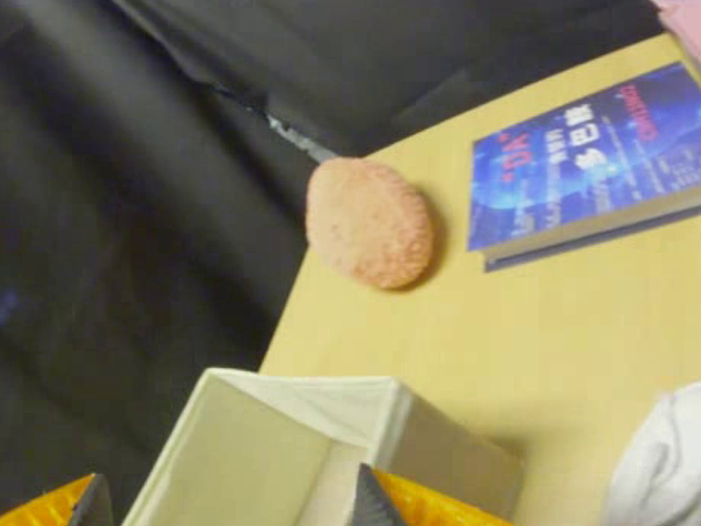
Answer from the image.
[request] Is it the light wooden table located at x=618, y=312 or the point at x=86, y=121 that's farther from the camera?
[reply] The point at x=86, y=121
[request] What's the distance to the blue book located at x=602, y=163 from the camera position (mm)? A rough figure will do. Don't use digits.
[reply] Four hundred millimetres
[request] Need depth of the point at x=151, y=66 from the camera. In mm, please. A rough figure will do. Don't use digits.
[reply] Seven hundred fifty-one millimetres
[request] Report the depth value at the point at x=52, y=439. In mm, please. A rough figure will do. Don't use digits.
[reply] Five hundred seventy-three millimetres
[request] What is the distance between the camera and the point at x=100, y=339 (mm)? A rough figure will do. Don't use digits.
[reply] Six hundred fifty-two millimetres
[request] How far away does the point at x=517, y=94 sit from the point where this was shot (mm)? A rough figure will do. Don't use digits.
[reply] Six hundred twenty-eight millimetres
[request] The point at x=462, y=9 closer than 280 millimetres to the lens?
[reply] No
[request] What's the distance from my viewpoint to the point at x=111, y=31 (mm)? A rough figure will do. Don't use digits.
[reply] Seven hundred nine millimetres
